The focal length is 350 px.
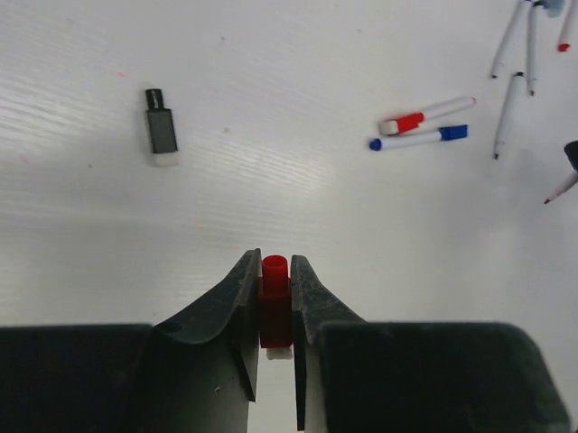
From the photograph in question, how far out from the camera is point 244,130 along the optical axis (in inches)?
8.63

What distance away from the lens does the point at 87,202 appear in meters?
0.183

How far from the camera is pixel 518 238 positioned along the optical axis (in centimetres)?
40.2

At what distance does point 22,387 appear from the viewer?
0.030m

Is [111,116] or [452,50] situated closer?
[111,116]

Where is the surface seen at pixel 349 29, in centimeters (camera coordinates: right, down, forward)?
(4.1, -13.4, 24.5)

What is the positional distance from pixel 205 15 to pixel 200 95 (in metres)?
0.043

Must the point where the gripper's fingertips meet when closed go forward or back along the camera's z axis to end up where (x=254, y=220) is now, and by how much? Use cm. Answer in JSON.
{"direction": "forward", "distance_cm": 8.3}

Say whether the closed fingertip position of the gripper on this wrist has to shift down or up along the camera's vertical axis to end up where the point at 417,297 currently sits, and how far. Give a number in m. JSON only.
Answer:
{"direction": "down", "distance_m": 0.054}

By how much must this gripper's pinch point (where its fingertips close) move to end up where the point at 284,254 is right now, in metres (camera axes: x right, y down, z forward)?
(0.001, 0.007, 0.099)

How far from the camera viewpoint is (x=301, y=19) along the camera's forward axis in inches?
8.89

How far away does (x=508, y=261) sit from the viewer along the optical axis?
15.70 inches

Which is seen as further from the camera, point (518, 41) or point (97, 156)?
point (518, 41)

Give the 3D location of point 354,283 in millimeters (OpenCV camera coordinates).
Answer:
(51, 50, 286)

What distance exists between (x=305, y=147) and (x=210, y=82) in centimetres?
7.5

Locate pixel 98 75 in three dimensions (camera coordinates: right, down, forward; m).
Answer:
(-0.097, -0.074, 0.176)

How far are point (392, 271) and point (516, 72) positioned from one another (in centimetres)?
23.9

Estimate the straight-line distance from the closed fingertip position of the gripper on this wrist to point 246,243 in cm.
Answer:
8.6

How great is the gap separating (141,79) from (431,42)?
229 millimetres

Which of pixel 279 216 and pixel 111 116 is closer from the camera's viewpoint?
pixel 111 116

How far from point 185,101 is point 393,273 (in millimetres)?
216

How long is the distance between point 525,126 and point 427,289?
20.7cm

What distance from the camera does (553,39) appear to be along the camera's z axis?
1.216ft

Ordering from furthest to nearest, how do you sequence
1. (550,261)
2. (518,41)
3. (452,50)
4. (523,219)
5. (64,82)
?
(550,261)
(523,219)
(518,41)
(452,50)
(64,82)

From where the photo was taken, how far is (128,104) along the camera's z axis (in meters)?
0.185

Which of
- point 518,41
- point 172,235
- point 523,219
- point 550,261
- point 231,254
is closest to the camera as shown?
point 172,235

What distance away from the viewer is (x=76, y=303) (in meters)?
0.188
